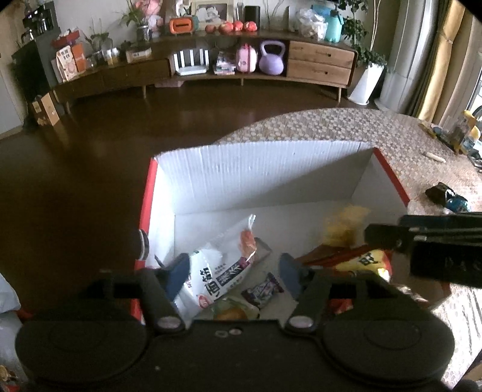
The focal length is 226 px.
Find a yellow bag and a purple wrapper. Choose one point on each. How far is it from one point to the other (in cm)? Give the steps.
Yellow bag: pixel (343, 223), depth: about 22.3 cm
Purple wrapper: pixel (262, 289), depth: about 24.2 cm
Gap in the image plane: about 11.5 cm
Depth gap = 24.2 - 22.3 = 1.9 cm
Total distance = sqrt(gap in the image plane^2 + depth gap^2) = sqrt(11.5^2 + 1.9^2) = 11.7 cm
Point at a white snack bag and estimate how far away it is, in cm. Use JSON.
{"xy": [220, 268], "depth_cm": 23.5}
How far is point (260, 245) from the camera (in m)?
0.282
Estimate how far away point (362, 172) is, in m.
0.284
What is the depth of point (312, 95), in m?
1.578
